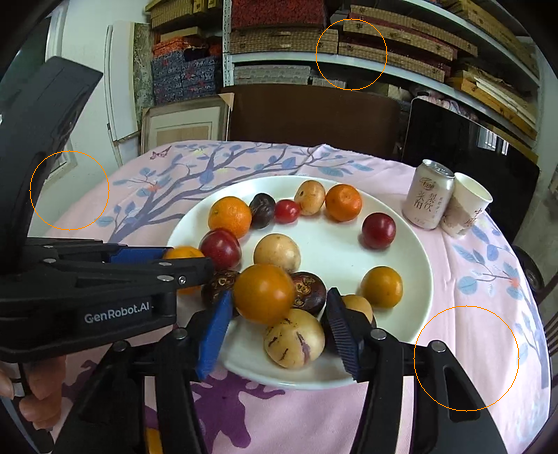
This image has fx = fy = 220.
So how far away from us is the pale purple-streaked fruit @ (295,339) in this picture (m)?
0.117
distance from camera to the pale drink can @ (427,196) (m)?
0.237
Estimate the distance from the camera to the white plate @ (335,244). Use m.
0.233
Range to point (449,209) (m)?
0.244
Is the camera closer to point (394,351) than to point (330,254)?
yes
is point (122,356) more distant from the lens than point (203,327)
no
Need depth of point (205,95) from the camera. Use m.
1.013
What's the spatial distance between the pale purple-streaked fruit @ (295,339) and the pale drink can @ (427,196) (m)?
0.253
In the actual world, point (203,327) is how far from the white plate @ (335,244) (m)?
0.180
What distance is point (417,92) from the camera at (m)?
0.741
